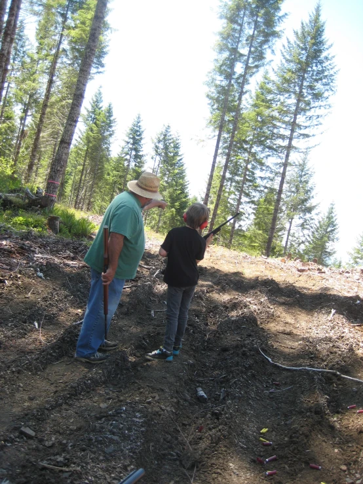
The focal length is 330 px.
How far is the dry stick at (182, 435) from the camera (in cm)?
300.6
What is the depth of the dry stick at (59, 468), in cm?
224.6
